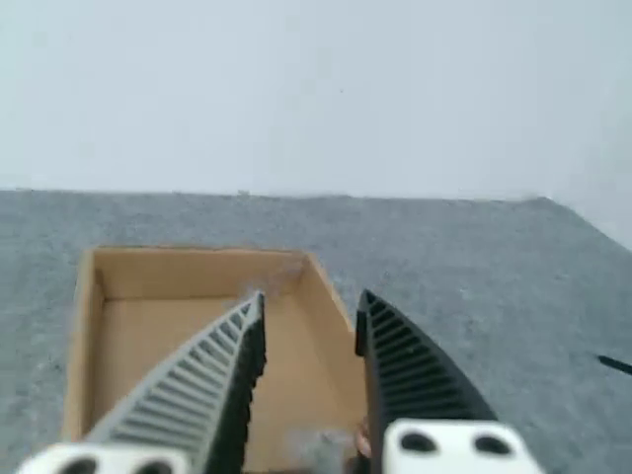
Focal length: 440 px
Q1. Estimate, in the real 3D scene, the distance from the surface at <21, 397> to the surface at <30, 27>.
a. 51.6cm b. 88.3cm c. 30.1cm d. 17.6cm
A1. c

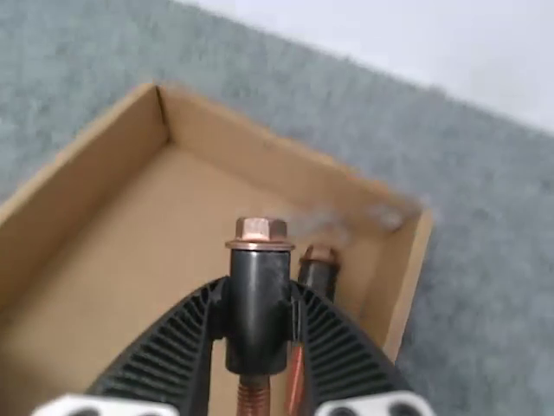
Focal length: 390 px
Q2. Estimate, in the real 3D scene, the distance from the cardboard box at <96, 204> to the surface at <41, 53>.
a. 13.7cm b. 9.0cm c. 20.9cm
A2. a

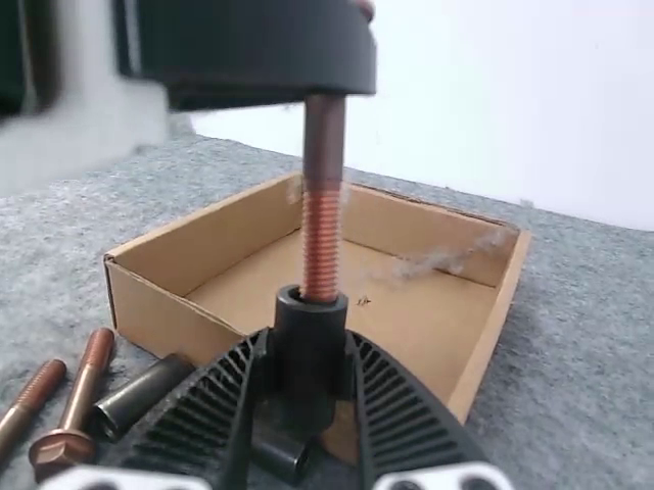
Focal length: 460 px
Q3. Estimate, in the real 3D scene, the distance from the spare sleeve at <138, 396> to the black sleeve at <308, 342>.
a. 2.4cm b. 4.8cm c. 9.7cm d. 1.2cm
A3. c

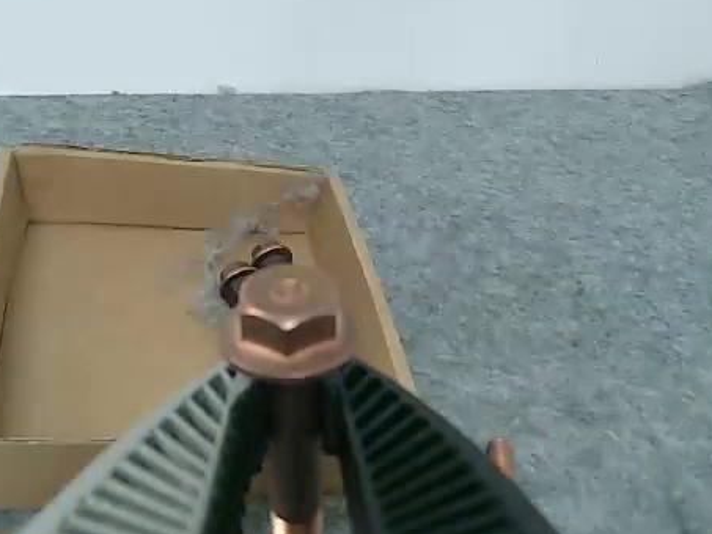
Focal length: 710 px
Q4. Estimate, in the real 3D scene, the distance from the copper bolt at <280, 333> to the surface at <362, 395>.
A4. 1.7cm

